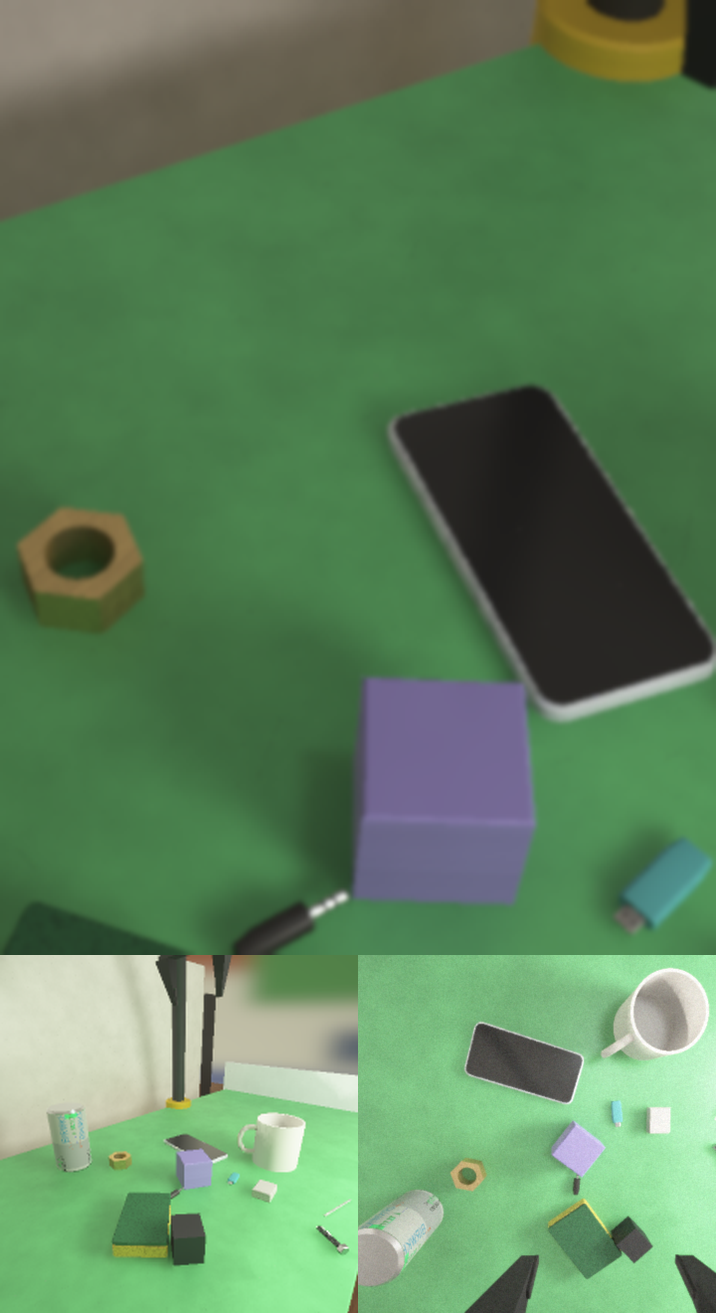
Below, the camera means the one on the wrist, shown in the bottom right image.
Determine the distance from the mug at (660, 1017) to the point at (480, 1170). [inches]
=> Around 12.9 inches
Is the nut at (462, 1179) less than 8.5 inches from the camera? Answer yes or no.
=> No
Report the depth value at the plug at (576, 1185). [inches]
=> Around 16.9 inches
Let me know the depth of the mug at (660, 1017). [inches]
=> Around 15.3 inches
Which is nearer in depth, the block at (577, 1149) or the point at (462, 1208)?
=> The block at (577, 1149)
Is the sponge at (584, 1238) more than 40 inches from where the picture was taken? Answer yes or no.
=> No
